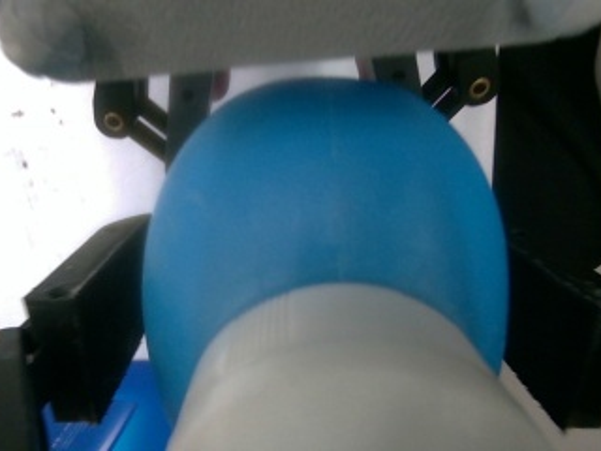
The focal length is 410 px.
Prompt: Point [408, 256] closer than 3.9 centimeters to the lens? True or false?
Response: False.

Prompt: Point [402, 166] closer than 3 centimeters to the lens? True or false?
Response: False.

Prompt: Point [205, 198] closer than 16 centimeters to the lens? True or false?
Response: True.

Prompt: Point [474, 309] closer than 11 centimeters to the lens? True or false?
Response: True.

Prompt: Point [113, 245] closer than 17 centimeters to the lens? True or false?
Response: True.

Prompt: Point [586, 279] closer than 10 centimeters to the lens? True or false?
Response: True.

